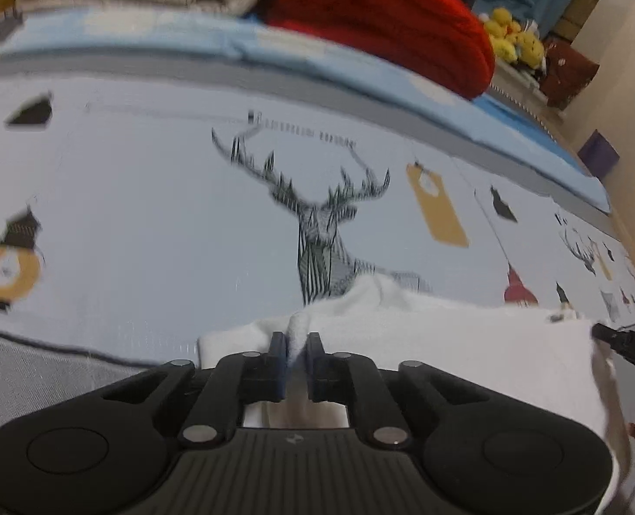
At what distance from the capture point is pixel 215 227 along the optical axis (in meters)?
0.22

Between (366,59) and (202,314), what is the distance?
0.57 meters

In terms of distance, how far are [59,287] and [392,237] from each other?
0.27 metres

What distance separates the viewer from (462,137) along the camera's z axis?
0.55 meters

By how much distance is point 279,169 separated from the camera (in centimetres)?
28.2

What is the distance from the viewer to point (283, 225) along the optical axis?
24.6 cm

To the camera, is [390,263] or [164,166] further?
[390,263]

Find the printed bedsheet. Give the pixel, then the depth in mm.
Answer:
[153,213], 206 mm

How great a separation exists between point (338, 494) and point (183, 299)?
6.37 inches

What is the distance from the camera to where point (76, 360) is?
0.438ft

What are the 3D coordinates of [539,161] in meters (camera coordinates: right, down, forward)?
(0.584, -0.250, 0.675)

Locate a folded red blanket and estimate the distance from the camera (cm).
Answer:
(385,27), 53.6 cm

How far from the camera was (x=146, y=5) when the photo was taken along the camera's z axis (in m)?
0.39

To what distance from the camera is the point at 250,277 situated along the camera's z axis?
209mm

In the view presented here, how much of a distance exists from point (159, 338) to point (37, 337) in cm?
7.7

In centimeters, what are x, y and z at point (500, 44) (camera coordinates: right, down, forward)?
(80.6, -91.5, 100.7)

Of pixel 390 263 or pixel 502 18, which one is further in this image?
pixel 502 18

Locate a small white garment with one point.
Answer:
(458,341)

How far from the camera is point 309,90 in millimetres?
407

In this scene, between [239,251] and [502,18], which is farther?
[502,18]
